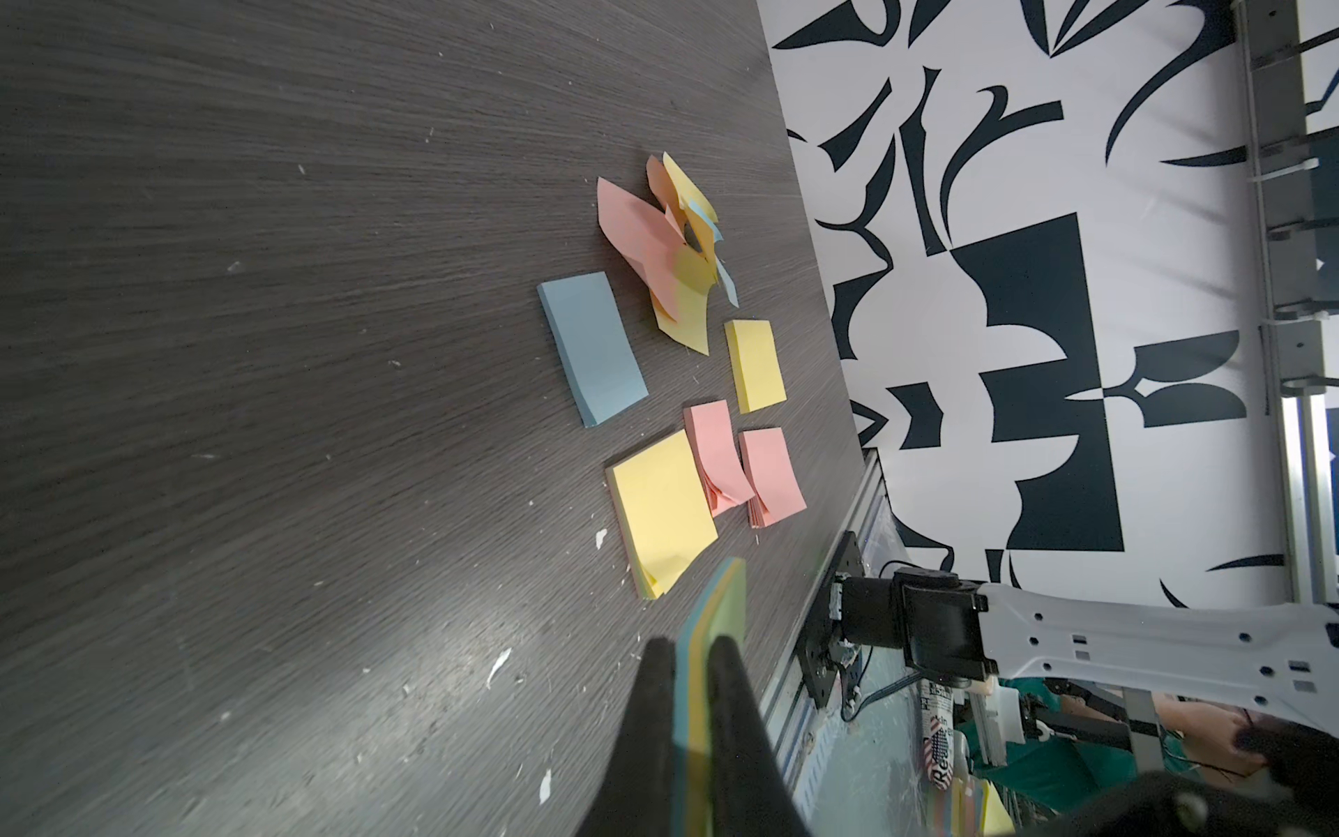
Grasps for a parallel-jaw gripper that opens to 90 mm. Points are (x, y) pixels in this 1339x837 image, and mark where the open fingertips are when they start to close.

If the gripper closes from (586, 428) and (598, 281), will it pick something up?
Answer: No

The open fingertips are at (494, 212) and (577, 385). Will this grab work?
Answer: No

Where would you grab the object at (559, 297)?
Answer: [[545, 368], [628, 331]]

